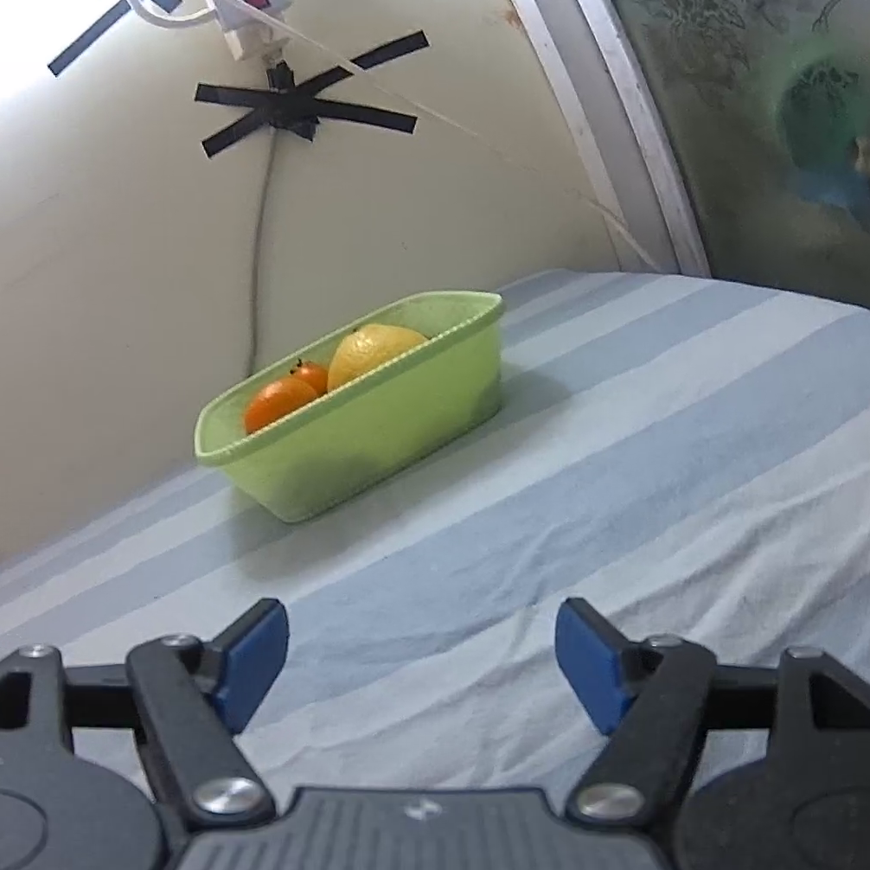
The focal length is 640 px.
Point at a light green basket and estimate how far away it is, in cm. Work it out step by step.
Pixel: (412, 405)
Endpoints: (227, 474), (498, 331)
Size in the image = sqrt((498 - 227)**2 + (474 - 331)**2) = 306 px
Physical size ~ 13.8 cm
Distance = focal length * physical size / size in the image = 640 * 13.8 / 306 = 28.9 cm
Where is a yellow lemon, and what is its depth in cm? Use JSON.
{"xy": [364, 349], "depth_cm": 31.2}
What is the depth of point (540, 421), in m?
0.278
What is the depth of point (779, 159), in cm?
40.3
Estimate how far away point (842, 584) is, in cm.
13.5
